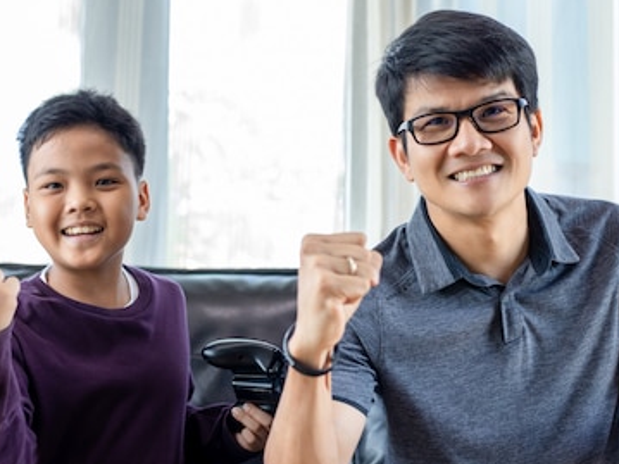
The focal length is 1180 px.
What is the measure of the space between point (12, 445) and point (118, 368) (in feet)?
0.71

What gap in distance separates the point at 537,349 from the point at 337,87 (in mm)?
1140

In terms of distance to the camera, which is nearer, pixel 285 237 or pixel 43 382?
pixel 43 382

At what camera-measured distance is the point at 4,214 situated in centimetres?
254

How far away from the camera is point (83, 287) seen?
1.72 m

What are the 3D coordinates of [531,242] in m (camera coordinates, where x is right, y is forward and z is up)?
(0.32, 1.72, -0.02)

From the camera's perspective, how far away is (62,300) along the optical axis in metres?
1.68

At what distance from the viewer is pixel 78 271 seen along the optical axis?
1715mm

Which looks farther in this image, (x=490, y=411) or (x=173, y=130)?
(x=173, y=130)

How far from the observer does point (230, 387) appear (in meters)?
2.05

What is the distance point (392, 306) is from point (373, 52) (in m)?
1.06

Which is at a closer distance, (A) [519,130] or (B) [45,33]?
(A) [519,130]

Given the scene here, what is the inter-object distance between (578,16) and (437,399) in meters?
1.37

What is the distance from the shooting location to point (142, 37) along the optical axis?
2.59 meters

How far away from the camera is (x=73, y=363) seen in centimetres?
164

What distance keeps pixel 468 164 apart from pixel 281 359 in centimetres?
38

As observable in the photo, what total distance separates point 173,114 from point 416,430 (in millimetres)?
1194

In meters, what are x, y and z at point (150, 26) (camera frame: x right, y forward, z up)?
(-0.35, 2.59, 0.45)

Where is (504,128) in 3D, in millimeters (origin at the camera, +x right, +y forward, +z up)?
(273, 1653, 145)

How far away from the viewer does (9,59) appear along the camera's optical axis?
8.43ft

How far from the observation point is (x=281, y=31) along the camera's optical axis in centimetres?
263
